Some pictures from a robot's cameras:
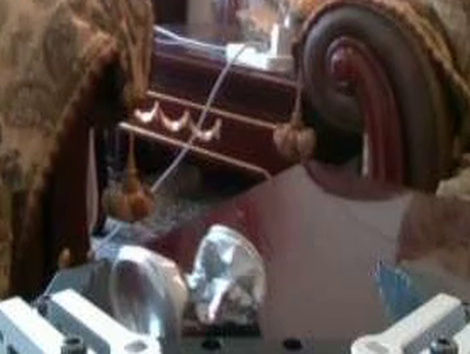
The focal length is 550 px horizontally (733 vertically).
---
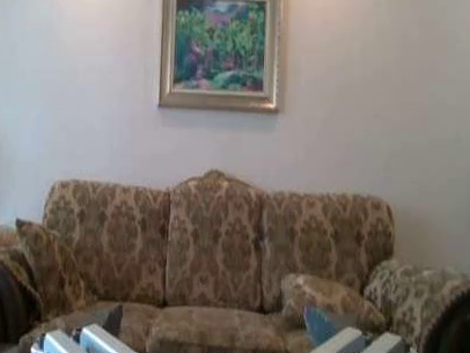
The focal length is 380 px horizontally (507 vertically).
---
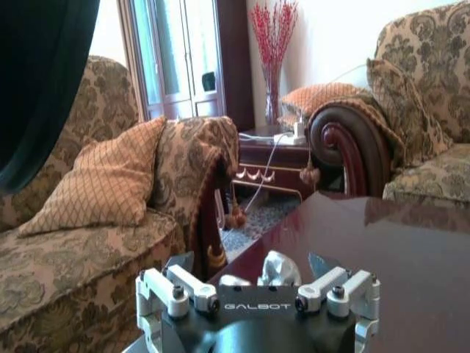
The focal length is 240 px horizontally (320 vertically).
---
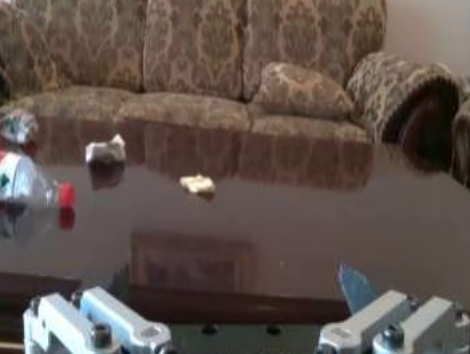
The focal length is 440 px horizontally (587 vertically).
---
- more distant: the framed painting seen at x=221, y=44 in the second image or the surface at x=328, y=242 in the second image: the framed painting seen at x=221, y=44 in the second image
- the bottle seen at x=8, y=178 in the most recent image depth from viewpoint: 750 millimeters
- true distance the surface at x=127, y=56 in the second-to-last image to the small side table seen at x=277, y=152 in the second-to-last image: 2512 millimeters
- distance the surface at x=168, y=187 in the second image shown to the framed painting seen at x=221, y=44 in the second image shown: 790 millimeters
